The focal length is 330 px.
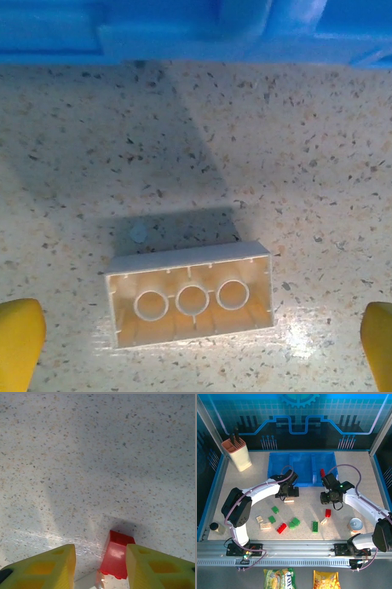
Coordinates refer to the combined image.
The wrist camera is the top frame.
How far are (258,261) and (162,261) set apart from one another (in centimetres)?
3.7

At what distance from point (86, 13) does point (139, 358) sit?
0.141 meters

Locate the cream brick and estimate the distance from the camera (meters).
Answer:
[190,294], 0.130 meters

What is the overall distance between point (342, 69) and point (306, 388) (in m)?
0.153

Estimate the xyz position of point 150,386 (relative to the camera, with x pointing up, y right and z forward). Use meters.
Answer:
(-0.090, -0.022, 0.156)

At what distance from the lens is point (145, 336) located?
5.04 inches

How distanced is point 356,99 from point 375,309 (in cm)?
9.6

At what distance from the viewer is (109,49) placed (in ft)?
0.318

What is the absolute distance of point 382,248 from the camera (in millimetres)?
157

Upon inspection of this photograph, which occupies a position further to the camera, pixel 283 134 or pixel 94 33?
pixel 283 134

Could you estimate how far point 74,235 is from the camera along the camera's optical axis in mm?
142

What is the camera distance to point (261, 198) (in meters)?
0.148

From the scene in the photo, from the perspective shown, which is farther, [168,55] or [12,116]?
[12,116]

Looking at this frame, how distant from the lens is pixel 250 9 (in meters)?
0.077

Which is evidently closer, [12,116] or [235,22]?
[235,22]

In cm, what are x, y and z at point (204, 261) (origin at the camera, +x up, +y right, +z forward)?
(-2.5, 0.3, 12.7)

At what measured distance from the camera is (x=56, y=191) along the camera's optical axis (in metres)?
0.139

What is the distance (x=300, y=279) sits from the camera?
0.155m
